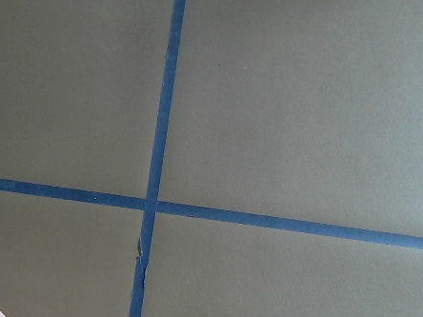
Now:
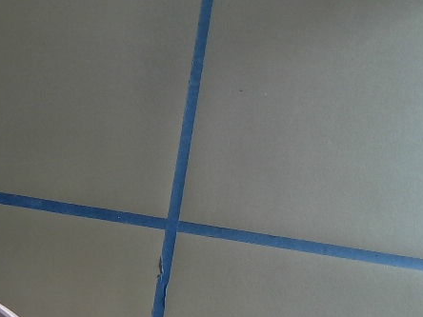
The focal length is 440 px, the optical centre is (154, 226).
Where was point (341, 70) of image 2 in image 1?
[323, 43]
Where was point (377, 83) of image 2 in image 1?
[360, 55]
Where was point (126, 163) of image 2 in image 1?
[101, 142]
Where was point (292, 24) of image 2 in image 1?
out of view
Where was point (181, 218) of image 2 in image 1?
[160, 198]
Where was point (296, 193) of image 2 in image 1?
[278, 170]
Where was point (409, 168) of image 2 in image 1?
[393, 143]
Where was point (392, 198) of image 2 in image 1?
[375, 174]
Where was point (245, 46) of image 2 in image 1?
[223, 18]
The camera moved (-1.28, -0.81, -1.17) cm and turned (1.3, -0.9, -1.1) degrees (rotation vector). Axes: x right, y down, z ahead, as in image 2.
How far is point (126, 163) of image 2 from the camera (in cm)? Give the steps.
Match in image 1: (101, 142)
Lens distortion: small
With the camera's turn undone = (101, 142) rotated by (-1.3, 0.9, 1.1) degrees = (110, 152)
Shift in x = 110 - 126 = -16 px
Pixels from centre = 110 - 154 = -44 px
Depth = (focal length · move right - pixels from centre · move ahead) / shift = (440 · (-1.28) - (-44) · (-1.17)) / (-16) = (-563.2 - 51.48) / (-16) = -614.68 / (-16) = 38.4 cm
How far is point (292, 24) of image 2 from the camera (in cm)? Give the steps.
Match in image 1: out of view, so can't triangulate
Depth by eye ≈ 40.9 cm
